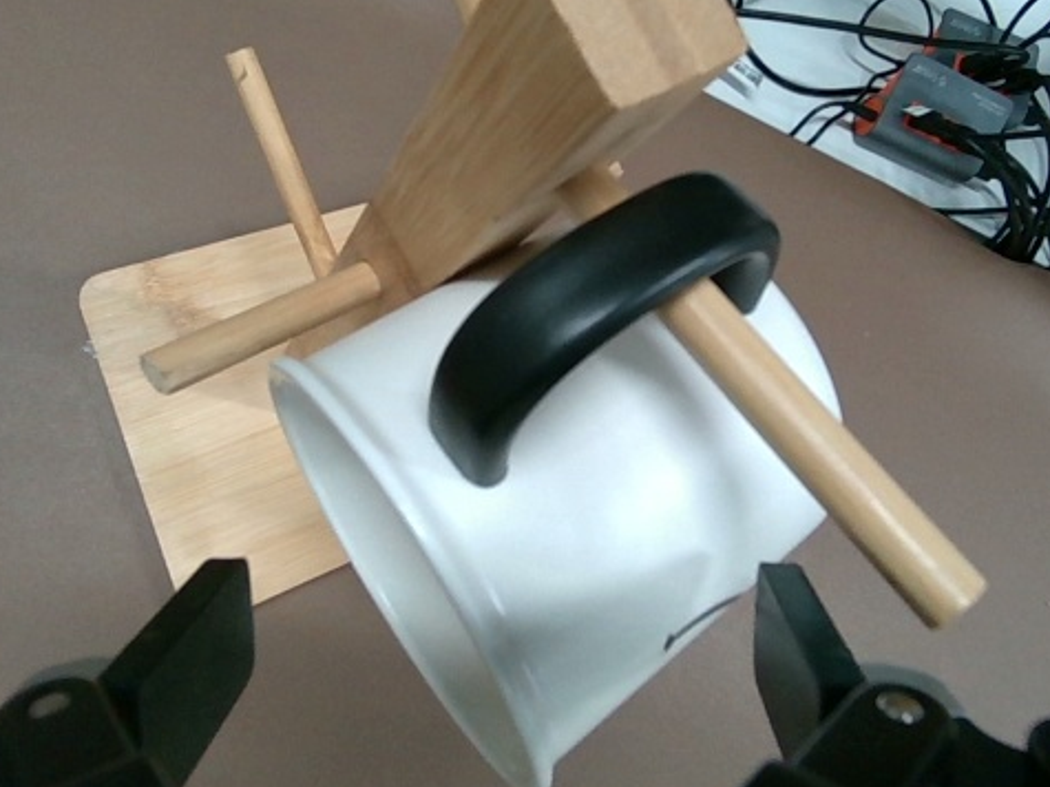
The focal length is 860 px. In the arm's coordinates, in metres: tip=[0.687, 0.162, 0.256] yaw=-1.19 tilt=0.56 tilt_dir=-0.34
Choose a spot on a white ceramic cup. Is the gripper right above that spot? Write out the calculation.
White ceramic cup: at (538, 595)
Where the gripper would land: (503, 609)
Offset right in the picture ≈ -0.006 m (as if seen from straight overhead; perspective puts the point's pixel right of the landing spot)
Offset up in the picture ≈ 0.004 m
Picture right, in the arm's axes = (cos(yaw), sin(yaw)) = (cos(-1.19), sin(-1.19)) = (0.372, -0.928)
Picture up, in the arm's axes = (-sin(yaw), cos(yaw)) = (0.928, 0.372)
Move = offset right * picture right + offset up * picture up = -0.006 * (0.372, -0.928) + 0.004 * (0.928, 0.372) = (0.001, 0.007) m
Target = tip + move = (0.687, 0.162) + (0.001, 0.007) = (0.688, 0.169) m
Distance to move = sqrt(0.001^2 + 0.007^2) = 0.007 m
Lined up (within 0.02 m)? 0.007 < 0.02, so yes
